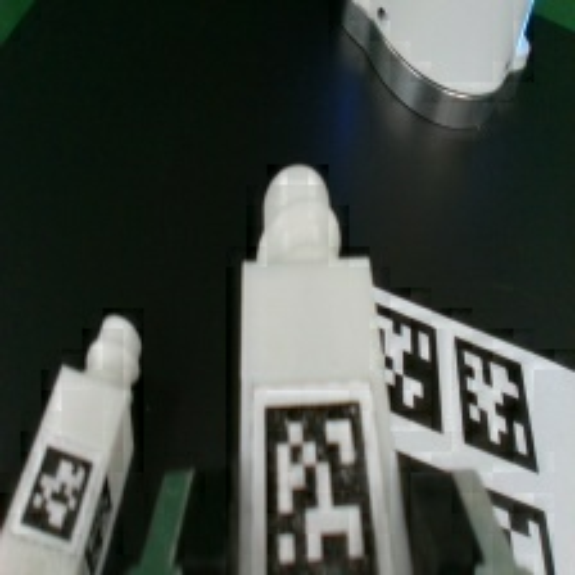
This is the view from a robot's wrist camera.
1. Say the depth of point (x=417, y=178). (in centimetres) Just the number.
34.5
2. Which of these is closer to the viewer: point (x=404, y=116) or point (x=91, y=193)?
point (x=91, y=193)
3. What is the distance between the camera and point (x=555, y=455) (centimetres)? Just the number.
25.8
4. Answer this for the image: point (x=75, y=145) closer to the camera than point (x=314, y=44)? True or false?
true
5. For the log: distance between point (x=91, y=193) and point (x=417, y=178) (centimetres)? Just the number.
25.2
